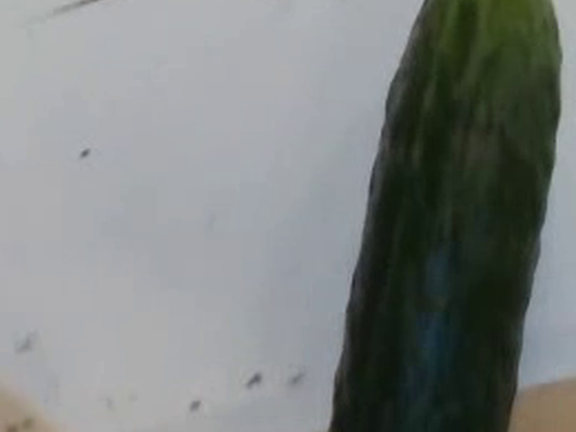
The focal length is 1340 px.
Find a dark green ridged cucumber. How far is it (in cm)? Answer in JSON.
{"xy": [422, 397], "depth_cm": 28.1}
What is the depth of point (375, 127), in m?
0.350
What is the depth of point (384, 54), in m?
0.350
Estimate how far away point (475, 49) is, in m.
0.294
